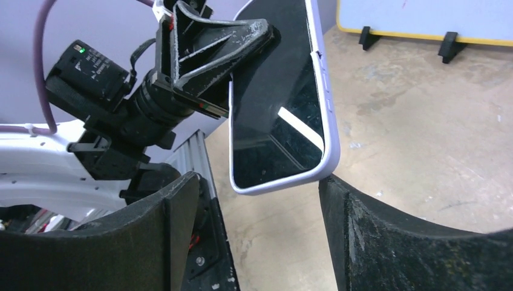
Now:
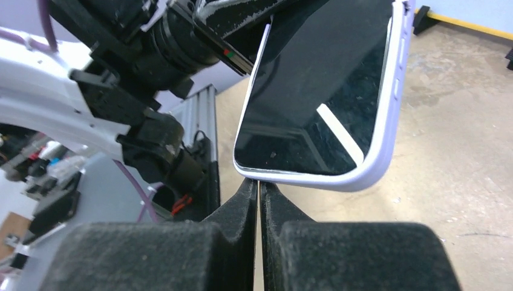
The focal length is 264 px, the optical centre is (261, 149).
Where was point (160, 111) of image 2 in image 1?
[154, 162]
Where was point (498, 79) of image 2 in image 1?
[438, 73]
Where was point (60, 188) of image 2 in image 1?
hidden
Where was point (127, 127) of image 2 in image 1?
[128, 182]
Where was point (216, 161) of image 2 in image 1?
[215, 197]
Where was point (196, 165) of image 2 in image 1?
[197, 204]
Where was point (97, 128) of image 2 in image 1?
[102, 190]
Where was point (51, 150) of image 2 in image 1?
[55, 225]
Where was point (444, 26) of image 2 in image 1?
[387, 39]
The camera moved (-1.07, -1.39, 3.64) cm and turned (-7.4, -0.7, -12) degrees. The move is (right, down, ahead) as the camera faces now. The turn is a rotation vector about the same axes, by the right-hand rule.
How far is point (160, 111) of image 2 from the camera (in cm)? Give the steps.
Same point in image 1: (154, 162)
Lens distortion: small
Without the rotation = (154, 162) rotated by (7.4, 0.7, 12) degrees = (160, 106)
Parallax in y = 106 − 111 = -5 px, too small to triangulate
Estimated depth ≈ 68.9 cm
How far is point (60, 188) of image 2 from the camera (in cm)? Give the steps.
Same point in image 1: hidden, so can't triangulate
Estimated depth ≈ 70.1 cm
